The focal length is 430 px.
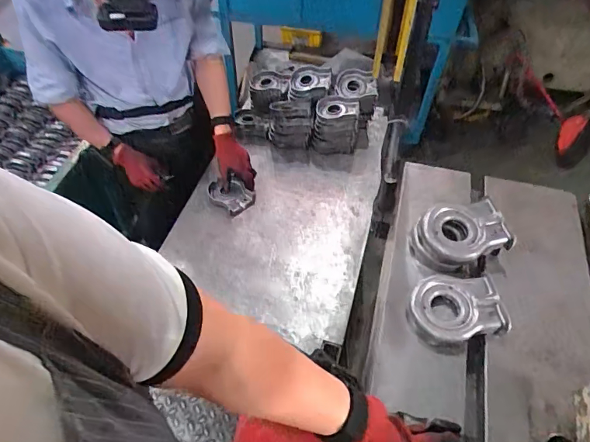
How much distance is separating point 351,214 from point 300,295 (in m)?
0.284

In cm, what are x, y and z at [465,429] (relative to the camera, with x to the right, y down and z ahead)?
(20.1, 24.6, 51.1)

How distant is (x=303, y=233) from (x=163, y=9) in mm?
639

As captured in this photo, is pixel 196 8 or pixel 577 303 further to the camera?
pixel 196 8

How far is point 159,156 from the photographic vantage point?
1.231m

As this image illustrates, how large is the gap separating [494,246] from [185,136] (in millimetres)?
882

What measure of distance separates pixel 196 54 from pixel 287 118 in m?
0.325

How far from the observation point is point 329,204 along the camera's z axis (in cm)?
121.8

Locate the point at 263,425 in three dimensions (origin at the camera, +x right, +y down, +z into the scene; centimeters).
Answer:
(-3.6, 23.4, 49.6)

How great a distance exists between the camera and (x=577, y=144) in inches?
93.37

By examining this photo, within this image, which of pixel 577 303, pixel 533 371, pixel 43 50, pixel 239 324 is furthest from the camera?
pixel 43 50

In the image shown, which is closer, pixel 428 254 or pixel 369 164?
pixel 428 254

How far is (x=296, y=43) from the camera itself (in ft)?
8.563

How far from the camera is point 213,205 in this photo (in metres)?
1.241

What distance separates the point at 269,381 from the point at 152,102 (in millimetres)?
941

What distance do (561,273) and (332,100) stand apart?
0.851 metres

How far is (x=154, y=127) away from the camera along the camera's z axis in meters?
1.198

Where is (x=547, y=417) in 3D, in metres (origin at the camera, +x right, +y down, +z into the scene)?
(0.310, 0.242, 0.533)

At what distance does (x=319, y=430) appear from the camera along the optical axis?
1.383 feet

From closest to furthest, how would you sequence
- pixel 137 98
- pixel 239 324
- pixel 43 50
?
pixel 239 324 < pixel 43 50 < pixel 137 98

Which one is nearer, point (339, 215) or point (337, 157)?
point (339, 215)

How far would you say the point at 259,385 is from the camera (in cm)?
37.6

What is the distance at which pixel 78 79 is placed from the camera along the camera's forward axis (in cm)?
104.4
